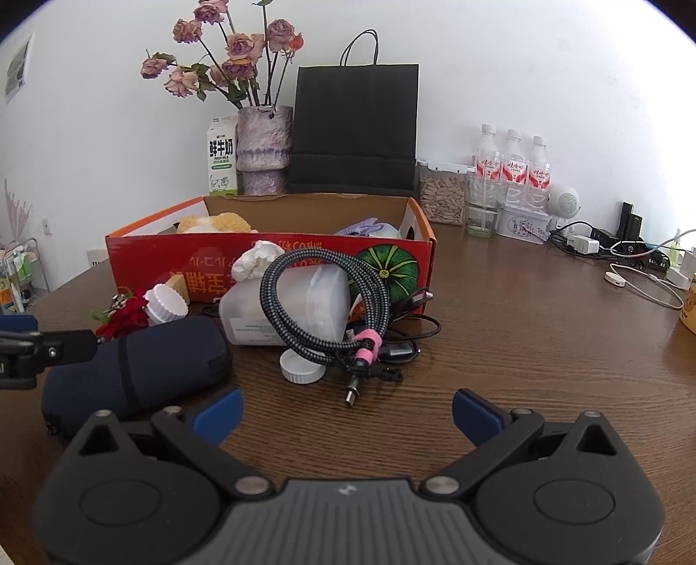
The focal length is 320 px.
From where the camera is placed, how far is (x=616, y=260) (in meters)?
0.51

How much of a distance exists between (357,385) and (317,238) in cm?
12.1

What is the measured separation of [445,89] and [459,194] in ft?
0.86

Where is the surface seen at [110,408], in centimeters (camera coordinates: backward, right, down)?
(-14.7, -14.0, 5.6)

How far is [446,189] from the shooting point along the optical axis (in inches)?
23.08

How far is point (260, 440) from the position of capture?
0.532ft

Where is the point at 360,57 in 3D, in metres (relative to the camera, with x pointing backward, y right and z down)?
(-0.559, 0.027, -0.578)

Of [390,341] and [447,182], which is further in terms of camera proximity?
[447,182]

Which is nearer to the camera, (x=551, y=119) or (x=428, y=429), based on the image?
(x=428, y=429)

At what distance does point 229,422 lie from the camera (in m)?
0.11

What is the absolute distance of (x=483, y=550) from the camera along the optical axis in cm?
3.7

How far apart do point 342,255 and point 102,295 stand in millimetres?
305

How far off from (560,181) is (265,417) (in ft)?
2.58

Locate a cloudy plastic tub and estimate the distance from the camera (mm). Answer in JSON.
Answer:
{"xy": [303, 298], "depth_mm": 211}

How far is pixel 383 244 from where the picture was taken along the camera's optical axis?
0.25 m

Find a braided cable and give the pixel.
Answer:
(326, 300)

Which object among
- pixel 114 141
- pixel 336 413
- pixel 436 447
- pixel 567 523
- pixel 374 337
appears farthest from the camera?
pixel 114 141

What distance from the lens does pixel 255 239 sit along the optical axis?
252 mm

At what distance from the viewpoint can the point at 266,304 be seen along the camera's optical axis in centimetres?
19.7
